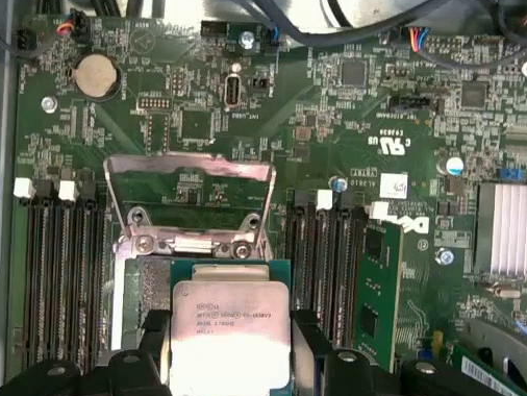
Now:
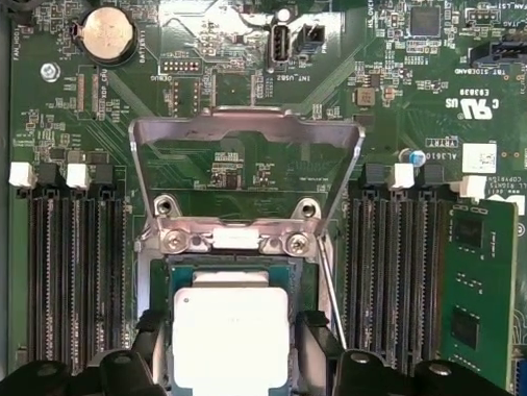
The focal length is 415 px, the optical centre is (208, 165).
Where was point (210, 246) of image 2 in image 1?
[173, 250]
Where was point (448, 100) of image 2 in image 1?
[370, 138]
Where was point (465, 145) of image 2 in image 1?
[382, 175]
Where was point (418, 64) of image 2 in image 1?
[346, 108]
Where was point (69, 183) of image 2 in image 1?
[60, 197]
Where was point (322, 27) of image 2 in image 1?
[267, 78]
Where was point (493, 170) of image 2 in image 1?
[404, 196]
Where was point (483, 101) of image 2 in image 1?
[398, 140]
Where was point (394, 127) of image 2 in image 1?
[325, 158]
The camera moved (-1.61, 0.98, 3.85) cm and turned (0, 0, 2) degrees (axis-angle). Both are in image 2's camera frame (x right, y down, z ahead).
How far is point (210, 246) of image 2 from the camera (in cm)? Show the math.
In image 1: (173, 250)
Lens distortion: small
With the camera's turn undone = (173, 250) rotated by (0, 0, -2) degrees = (176, 251)
Parallax in x = 176 − 210 = -34 px
Pixels from centre = 176 − 208 = -32 px
Depth = (focal length × move right − pixels from centre × move ahead) ÷ parallax = (415 × (-1.61) − (-32) × 3.85) ÷ (-34) = (-668.15 − (-123.2)) ÷ (-34) = -544.95 ÷ (-34) = 16.0 cm
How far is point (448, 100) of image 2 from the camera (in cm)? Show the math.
In image 1: (370, 138)
Lens distortion: small
With the camera's turn undone = (370, 138) rotated by (0, 0, -2) degrees = (369, 132)
Parallax in x = 369 − 448 = -79 px
Pixels from centre = 369 − 208 = 161 px
Depth = (focal length × move right − pixels from centre × move ahead) ÷ parallax = (415 × (-1.61) − 161 × 3.85) ÷ (-79) = (-668.15 − 619.85) ÷ (-79) = -1288 ÷ (-79) = 16.3 cm
